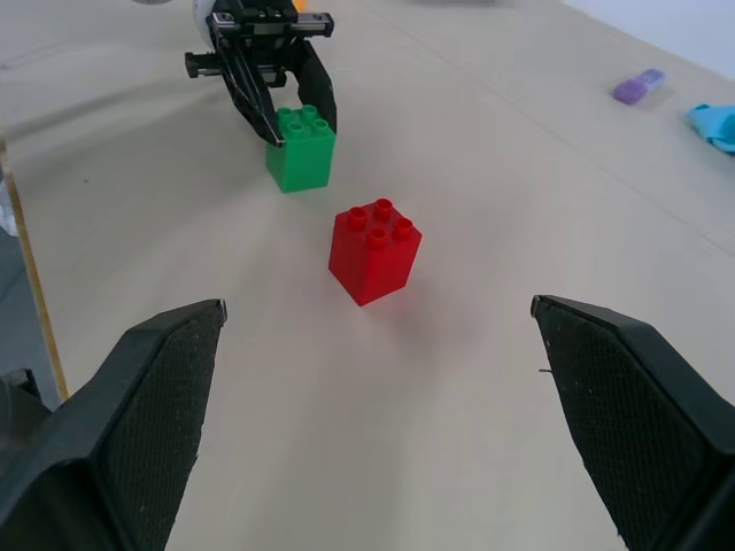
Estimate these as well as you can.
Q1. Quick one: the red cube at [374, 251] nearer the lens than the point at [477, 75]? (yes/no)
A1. yes

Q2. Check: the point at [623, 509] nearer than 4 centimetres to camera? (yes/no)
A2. no

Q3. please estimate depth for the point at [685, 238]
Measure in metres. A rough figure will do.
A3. 0.32 metres

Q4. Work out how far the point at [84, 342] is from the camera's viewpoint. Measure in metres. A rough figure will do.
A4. 0.20 metres

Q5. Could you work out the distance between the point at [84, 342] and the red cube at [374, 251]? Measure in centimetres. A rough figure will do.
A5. 13 centimetres

